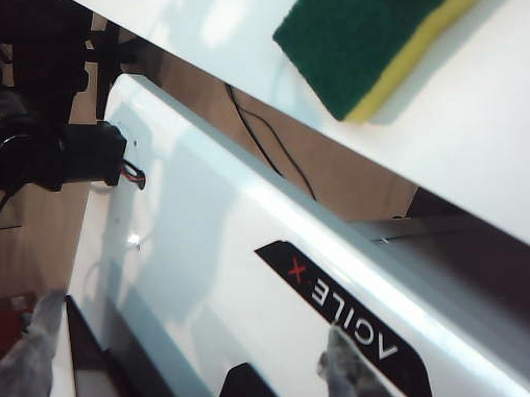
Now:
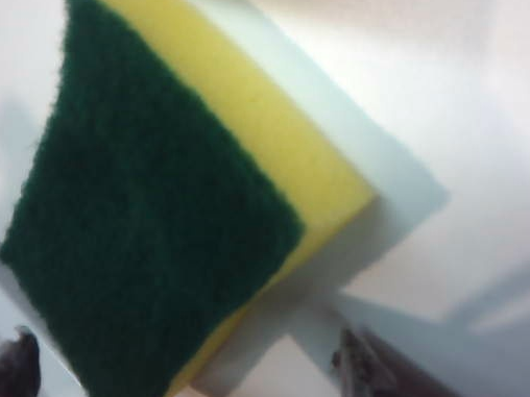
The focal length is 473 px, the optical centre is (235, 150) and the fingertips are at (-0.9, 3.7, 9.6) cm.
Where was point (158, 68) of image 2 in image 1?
out of view
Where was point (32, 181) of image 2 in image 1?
out of view
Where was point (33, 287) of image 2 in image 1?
[295, 48]
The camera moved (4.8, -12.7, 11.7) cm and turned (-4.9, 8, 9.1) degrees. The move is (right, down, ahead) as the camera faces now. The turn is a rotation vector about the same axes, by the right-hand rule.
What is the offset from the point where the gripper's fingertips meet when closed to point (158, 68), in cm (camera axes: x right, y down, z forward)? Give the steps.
Match in image 1: out of view, so can't triangulate
Depth by eye ≈ 9.4 cm
Right of the camera = (x − centre x) × depth / focal length = (158 − 235) × 9.4 / 473 = -1.5 cm
Down from the camera = (y − centre y) × depth / focal length = (68 − 150) × 9.4 / 473 = -1.6 cm
From the fingertips = (right, down, depth) − fingertips = (-1.5, -1.6, 9.4) − (-0.9, 3.7, 9.6) = (-0.6, -5.3, -0.2) cm
Between the fingers? no
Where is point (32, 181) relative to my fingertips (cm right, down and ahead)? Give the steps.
Match in image 1: out of view, so can't triangulate
Depth by eye ≈ 13.4 cm
Right of the camera = (x − centre x) × depth / focal length = (32 − 235) × 13.4 / 473 = -5.8 cm
Down from the camera = (y − centre y) × depth / focal length = (181 − 150) × 13.4 / 473 = 0.9 cm
From the fingertips = (right, down, depth) − fingertips = (-5.8, 0.9, 13.4) − (-0.9, 3.7, 9.6) = (-4.9, -2.8, 3.8) cm
Between the fingers? no
